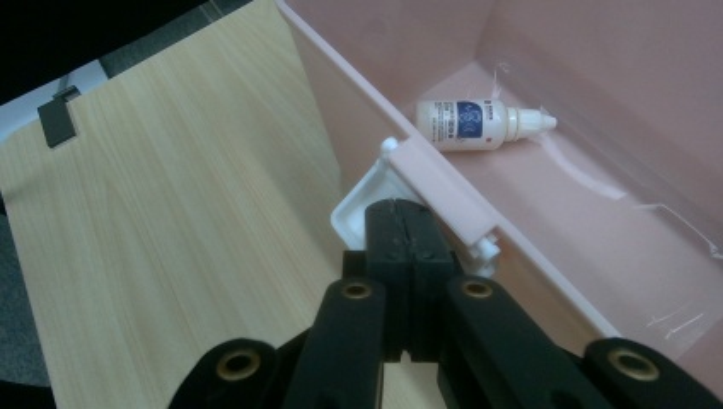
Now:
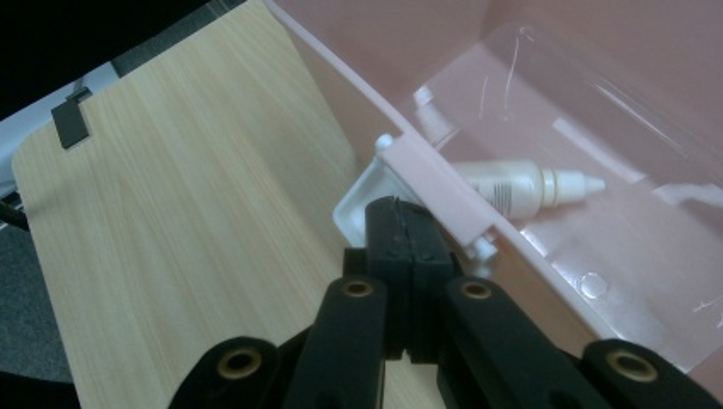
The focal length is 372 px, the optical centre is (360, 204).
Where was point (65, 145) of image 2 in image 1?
[51, 144]
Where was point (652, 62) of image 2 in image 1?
[626, 83]
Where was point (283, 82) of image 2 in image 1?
[274, 89]
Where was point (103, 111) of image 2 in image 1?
[91, 111]
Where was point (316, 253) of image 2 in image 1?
[301, 258]
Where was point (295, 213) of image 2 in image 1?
[282, 219]
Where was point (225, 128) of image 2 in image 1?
[215, 132]
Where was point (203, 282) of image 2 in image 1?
[188, 284]
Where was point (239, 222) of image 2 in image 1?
[226, 226]
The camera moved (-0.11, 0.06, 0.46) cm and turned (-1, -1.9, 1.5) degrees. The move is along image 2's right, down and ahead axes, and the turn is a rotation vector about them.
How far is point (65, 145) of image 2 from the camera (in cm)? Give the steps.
Same point in image 1: (51, 144)
Lens distortion: small
Without the rotation = (51, 144) rotated by (1, 1.9, -1.5) degrees = (69, 147)
Parallax in x = 69 - 65 = 4 px, too small to triangulate
Depth by eye ≈ 27.9 cm
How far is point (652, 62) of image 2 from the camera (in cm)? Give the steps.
Same point in image 1: (626, 83)
Lens distortion: small
Without the rotation = (626, 83) rotated by (1, 1.9, -1.5) degrees = (643, 65)
Parallax in x = 643 - 652 = -9 px, too small to triangulate
Depth by eye ≈ 19.1 cm
